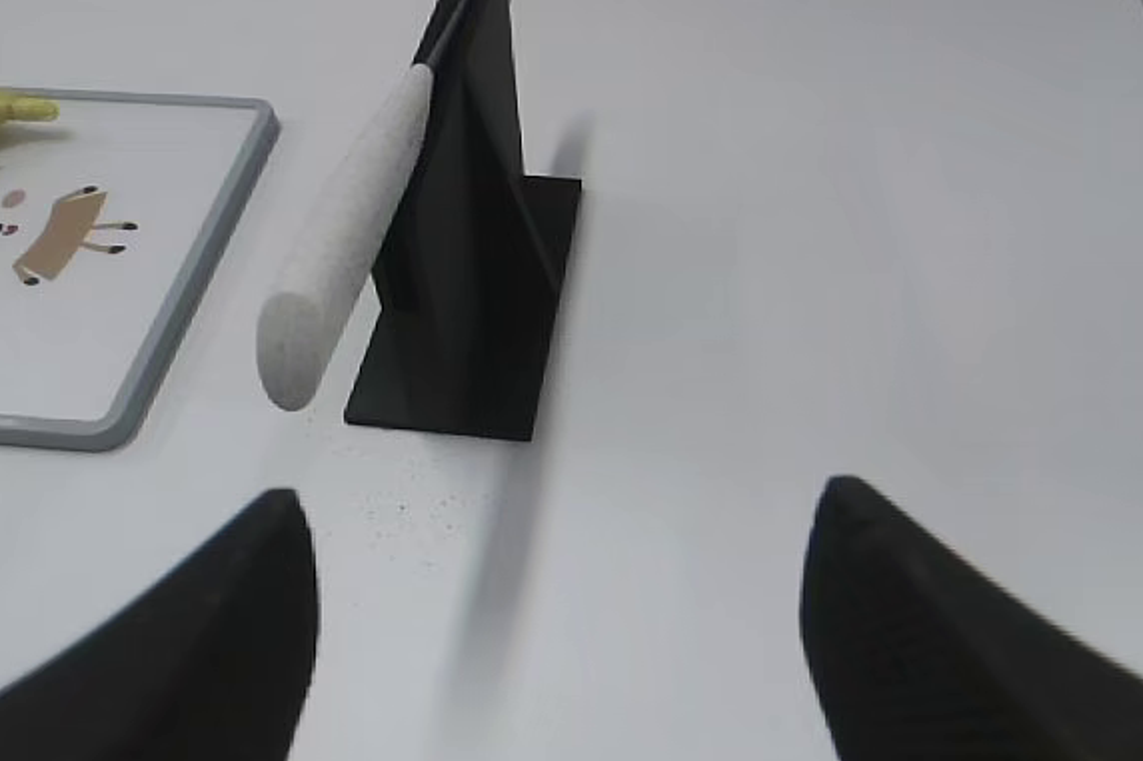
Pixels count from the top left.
Width across the knife seen at (342, 238), please. [m] Answer in a sentence.
A grasp on the knife seen at (342, 238) requires a jaw opening of about 0.021 meters.
Tell me the distance from the camera to the knife seen at (342, 238). [m] Answer in a sentence.
Looking through the camera, the knife seen at (342, 238) is about 0.262 meters away.
